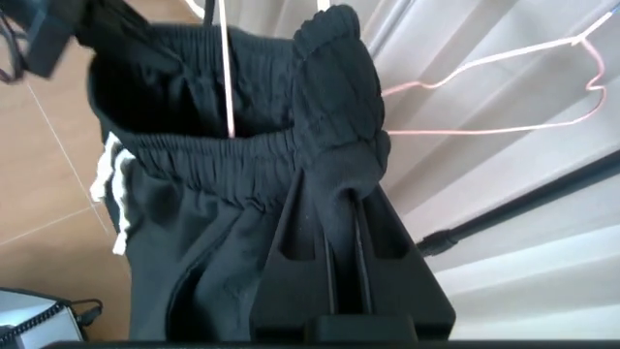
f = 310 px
### What's the z-distance of point (580, 23) from the camera, in mm?
Approx. 576 mm

### Find the depth of point (481, 318). In mm, please.
Approx. 1046 mm

### For point (564, 276) and point (610, 118), how much farther from the camera is the first, in mm?
Approx. 179 mm

### how far between point (449, 207) and point (46, 227)
In mm, please.
Approx. 1309 mm

